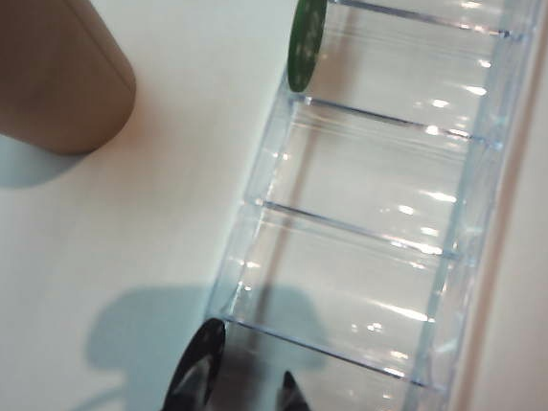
Is the gripper's aim off the green chip by no more than 4.7 centimeters?
A: Yes
B: No

B

How far does the arm still need to advance before the fingertips are even with the green chip?
A: 17.4 centimeters
B: 33.1 centimeters
C: 4.8 centimeters
D: 9.1 centimeters

D

